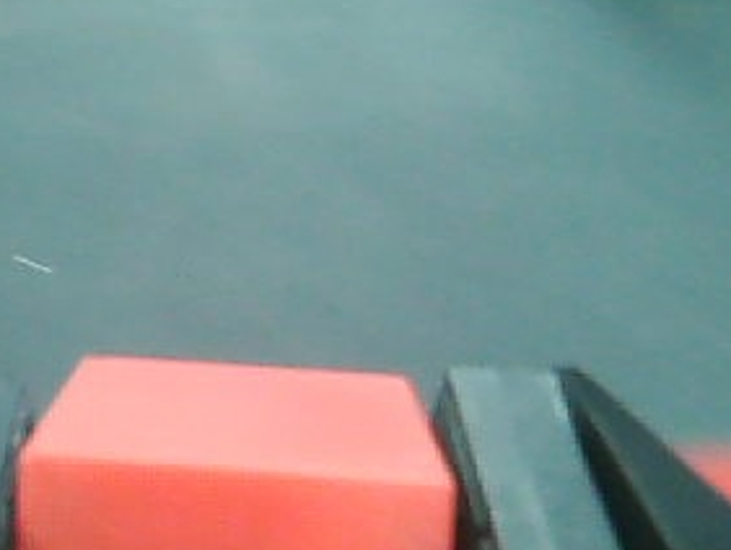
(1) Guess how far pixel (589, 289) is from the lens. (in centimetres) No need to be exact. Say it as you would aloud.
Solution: sixty-three centimetres
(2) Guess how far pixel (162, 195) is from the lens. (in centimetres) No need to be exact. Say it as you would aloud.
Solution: seventy centimetres
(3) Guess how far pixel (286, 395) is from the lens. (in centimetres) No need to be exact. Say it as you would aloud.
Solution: eleven centimetres
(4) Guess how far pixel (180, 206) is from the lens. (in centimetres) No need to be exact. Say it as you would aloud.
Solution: sixty-nine centimetres
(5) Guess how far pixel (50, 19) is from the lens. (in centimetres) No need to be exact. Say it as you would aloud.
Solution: ninety centimetres
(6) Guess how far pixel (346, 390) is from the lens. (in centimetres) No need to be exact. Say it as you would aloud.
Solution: eleven centimetres
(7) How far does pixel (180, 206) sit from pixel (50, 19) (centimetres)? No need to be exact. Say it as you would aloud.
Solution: twenty-eight centimetres
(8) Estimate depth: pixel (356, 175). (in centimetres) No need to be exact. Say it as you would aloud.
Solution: seventy-two centimetres
